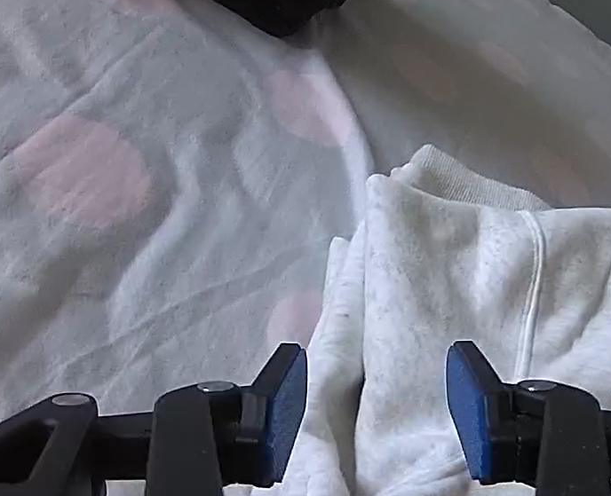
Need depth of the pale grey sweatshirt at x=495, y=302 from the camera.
approx. 310 mm
